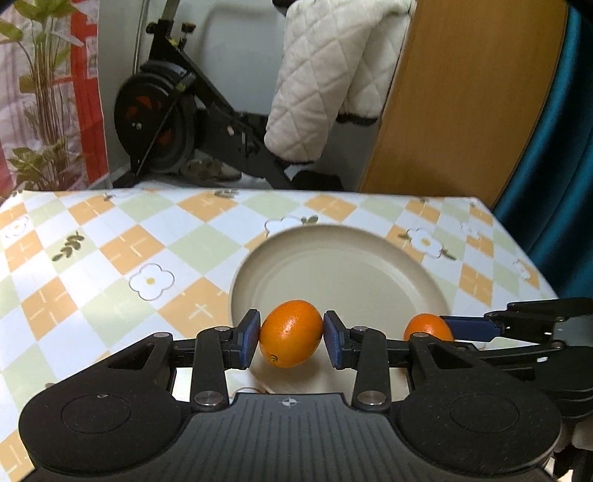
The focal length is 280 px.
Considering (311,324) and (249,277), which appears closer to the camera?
(311,324)

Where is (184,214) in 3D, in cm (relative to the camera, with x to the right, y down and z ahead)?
(-12.2, -4.2, 30.4)

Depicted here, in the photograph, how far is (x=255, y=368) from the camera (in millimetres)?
173

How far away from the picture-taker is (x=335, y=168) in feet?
3.976

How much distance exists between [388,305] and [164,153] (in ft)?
3.665

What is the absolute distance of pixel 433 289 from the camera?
245 mm

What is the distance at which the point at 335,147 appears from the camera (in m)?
1.146

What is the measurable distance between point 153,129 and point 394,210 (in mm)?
1001

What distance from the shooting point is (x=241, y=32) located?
0.880m

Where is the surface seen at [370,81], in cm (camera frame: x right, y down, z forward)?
(20.0, -42.1, 57.2)

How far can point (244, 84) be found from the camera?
1044mm

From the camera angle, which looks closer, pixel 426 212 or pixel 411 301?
pixel 411 301

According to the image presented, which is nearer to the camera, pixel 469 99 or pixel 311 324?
pixel 311 324

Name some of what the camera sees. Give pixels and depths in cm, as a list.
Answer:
- orange (291, 334): 14.1 cm
- plate (345, 267): 27.0 cm

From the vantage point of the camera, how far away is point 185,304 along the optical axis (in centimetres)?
22.2

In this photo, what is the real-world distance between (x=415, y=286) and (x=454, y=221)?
0.712 feet

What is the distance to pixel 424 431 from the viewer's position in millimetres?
45

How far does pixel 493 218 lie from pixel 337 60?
0.477 metres
